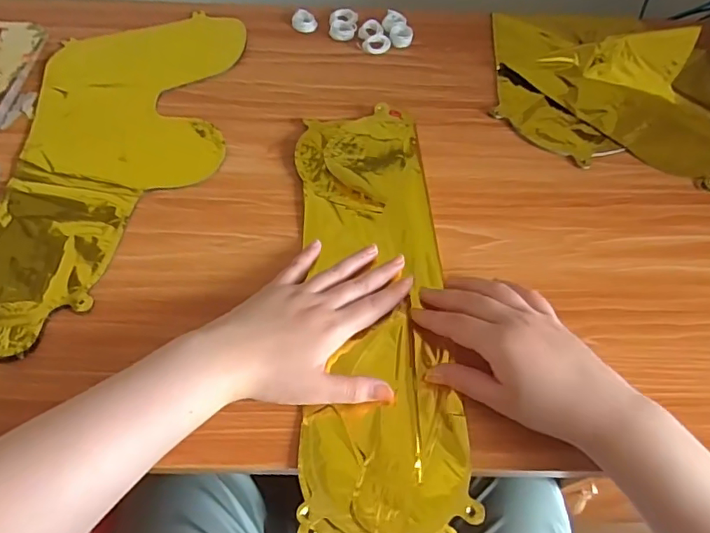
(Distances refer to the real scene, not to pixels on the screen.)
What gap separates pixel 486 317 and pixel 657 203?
0.819 ft

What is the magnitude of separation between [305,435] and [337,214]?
19.8cm

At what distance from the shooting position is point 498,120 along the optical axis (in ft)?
1.806

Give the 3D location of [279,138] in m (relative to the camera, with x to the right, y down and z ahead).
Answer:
(-0.078, -0.133, 0.532)

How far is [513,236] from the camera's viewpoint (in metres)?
0.473

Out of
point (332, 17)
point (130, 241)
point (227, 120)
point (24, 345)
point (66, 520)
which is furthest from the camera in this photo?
point (332, 17)

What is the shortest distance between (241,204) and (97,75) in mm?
239

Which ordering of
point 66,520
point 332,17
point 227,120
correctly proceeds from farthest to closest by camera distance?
point 332,17 → point 227,120 → point 66,520

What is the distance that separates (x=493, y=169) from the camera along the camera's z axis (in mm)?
515

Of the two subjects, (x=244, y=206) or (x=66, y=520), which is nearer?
(x=66, y=520)

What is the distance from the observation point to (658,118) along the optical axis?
560 mm

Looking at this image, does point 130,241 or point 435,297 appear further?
point 130,241

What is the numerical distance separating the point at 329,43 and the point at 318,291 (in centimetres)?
35.3

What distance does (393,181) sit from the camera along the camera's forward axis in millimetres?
498

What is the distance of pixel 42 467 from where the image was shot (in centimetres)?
29.2

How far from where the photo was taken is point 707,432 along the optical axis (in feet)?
1.264

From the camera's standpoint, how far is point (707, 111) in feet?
1.831

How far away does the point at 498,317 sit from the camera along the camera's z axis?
37.3 cm

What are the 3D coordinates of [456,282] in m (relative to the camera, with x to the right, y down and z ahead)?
(0.084, 0.013, 0.427)

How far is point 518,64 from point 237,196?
0.365 metres

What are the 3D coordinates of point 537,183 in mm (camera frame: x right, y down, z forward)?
(180, -83, 507)

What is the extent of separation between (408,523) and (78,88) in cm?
52.4
